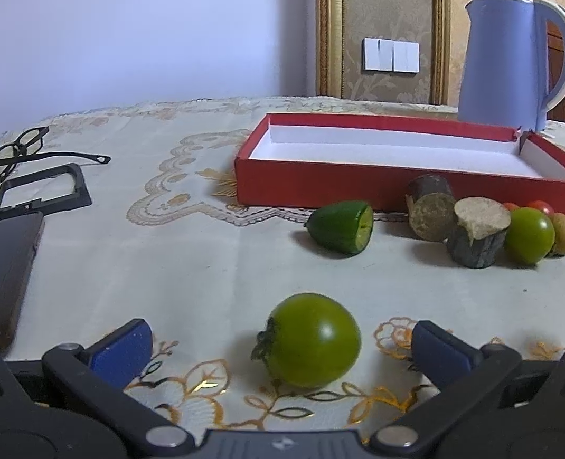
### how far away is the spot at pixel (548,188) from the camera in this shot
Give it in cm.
I'd say 24.6 cm.

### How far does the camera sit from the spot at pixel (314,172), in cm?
The depth is 26.4 cm.

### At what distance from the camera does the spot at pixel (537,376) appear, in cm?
Its depth is about 7.5 cm.

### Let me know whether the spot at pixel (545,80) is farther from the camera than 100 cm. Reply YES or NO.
NO.

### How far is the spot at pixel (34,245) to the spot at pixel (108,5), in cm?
approx 93.1 cm

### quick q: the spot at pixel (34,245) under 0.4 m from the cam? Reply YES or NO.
YES.

